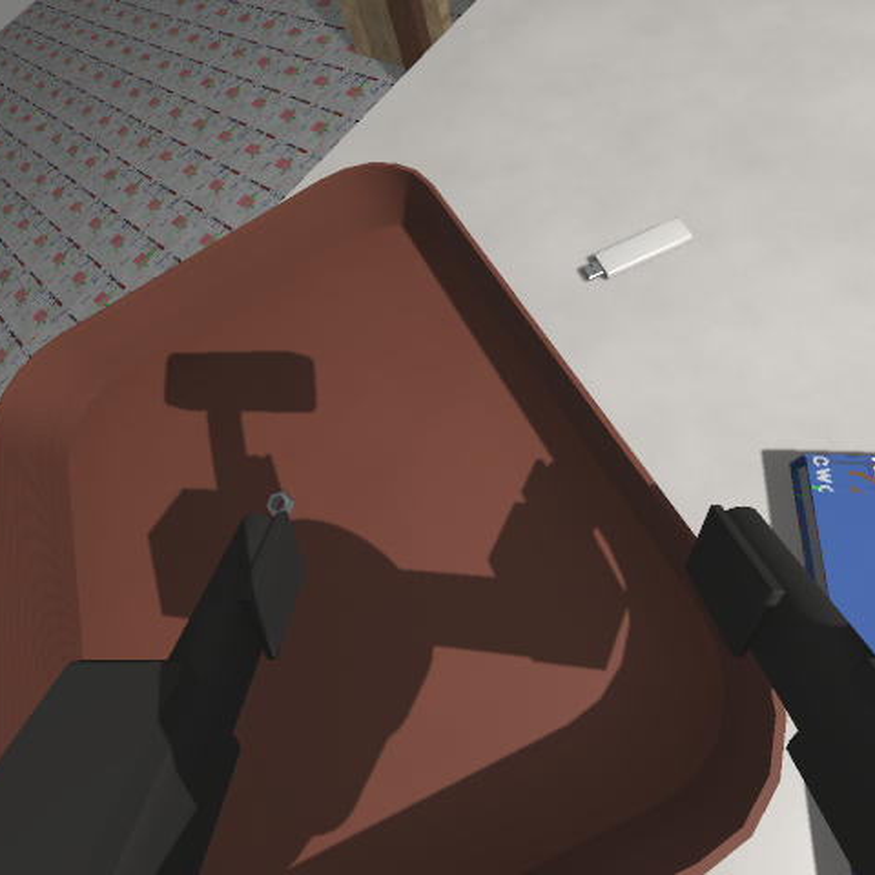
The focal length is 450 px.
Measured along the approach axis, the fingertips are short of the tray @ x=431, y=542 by 4.4 cm.
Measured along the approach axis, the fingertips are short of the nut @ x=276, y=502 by 6.8 cm.
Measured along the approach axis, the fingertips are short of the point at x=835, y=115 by 17.6 cm.
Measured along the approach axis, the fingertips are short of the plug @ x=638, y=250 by 13.4 cm.
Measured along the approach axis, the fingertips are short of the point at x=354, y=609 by 2.7 cm.
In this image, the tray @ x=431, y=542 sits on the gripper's left.
